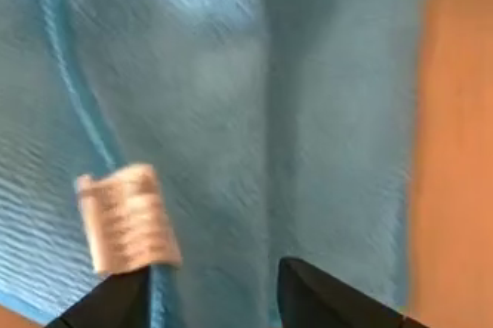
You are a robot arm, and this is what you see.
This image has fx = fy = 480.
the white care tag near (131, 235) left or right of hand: left
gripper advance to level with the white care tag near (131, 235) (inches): 0.2
